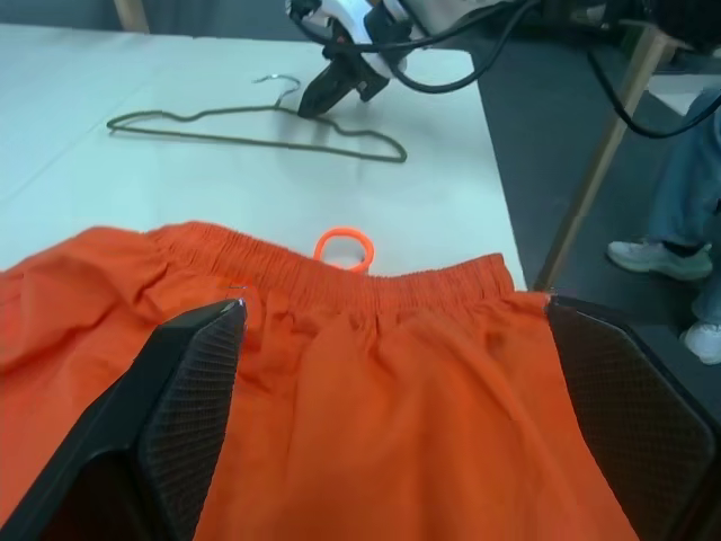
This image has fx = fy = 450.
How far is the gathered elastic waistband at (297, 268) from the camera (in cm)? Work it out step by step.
Actual size ≈ 19.5 cm
Edges: (166, 254), (512, 291)
Size in pixels = √((512 - 166)² + (291 - 254)²) = 348 px
Distance from the camera = focal length · actual size / size in pixels = 450 · 19.5 / 348 = 25.2 cm
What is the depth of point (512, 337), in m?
0.235
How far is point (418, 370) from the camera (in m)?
0.209
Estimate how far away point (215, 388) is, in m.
0.084
